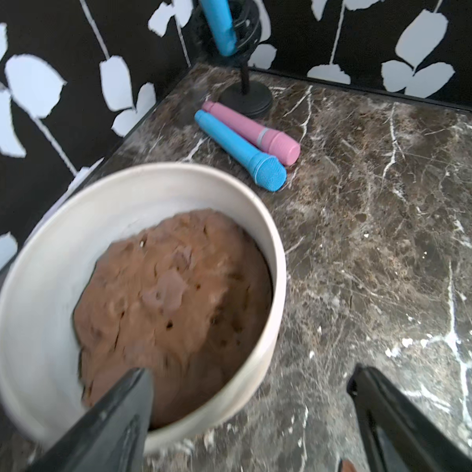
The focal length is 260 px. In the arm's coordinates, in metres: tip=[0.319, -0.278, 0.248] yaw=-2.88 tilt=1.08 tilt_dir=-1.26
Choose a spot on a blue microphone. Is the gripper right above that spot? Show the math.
Blue microphone: at (267, 171)
Where the gripper would land: (270, 408)
Gap right in the image ≈ 0.007 m
Gap up in the image ≈ 0.290 m
Image right, in the arm's axes = (cos(yaw), sin(yaw)) = (cos(-2.88), sin(-2.88)) = (-0.966, -0.259)
Image up, in the arm's axes = (-sin(yaw), cos(yaw)) = (0.259, -0.966)
Move = gap right × image right + gap up × image up = 0.007 × (-0.966, -0.259) + 0.290 × (0.259, -0.966) = (0.068, -0.282) m
Target = tip + move = (0.319, -0.278) + (0.068, -0.282) = (0.387, -0.560) m
Length of the move = √(0.068² + (-0.282)²) = 0.290 m
Lined up (within 0.02 m)? 0.290 ≥ 0.02, so no
